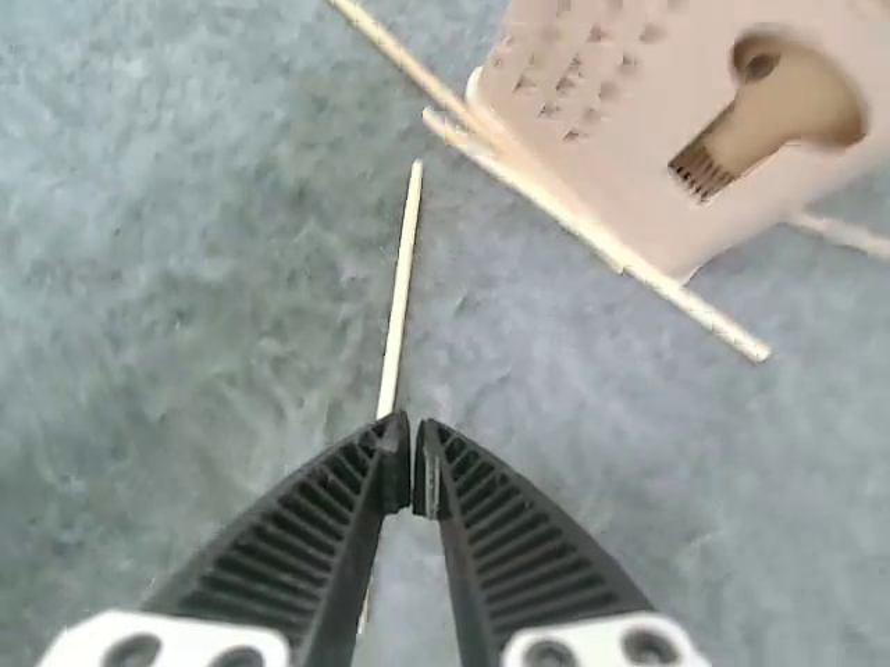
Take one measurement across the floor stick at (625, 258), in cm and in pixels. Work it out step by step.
Real span ≈ 20.0 cm
Edge pixels: (423, 116), (767, 358)
Apparent span = √((767 − 423)² + (358 − 116)²) = 421 px
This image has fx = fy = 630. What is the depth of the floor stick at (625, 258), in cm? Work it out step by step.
Depth = focal length × real span / apparent span = 630 × 20.0 / 421 = 29.9 cm
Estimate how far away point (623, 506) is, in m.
0.26
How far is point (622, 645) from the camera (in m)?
0.07
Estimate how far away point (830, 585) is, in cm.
27.6
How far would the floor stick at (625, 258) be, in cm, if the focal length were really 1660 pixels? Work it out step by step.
Depth = focal length × real span / apparent span = 1660 × 20.0 / 421 = 78.9 cm
